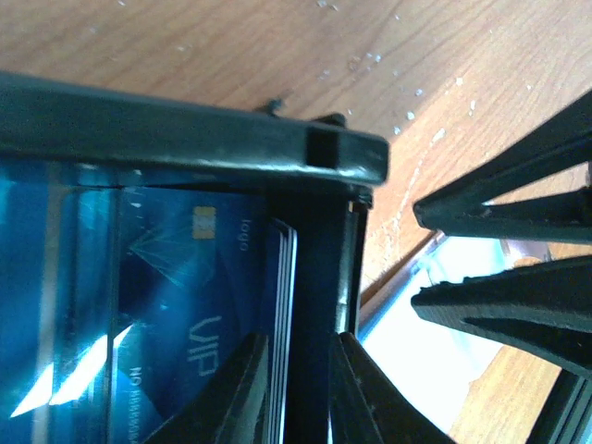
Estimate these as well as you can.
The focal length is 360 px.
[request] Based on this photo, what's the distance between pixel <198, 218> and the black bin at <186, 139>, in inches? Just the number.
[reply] 2.8
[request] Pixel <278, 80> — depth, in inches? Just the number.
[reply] 5.7
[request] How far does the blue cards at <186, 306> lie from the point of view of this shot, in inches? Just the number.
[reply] 4.7
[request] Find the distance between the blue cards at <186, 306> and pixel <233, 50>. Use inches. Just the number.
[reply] 3.7
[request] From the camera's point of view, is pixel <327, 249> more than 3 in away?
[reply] yes
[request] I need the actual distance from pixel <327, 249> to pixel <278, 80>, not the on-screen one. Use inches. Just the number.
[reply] 2.9
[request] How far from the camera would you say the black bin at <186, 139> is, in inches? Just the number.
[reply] 2.0
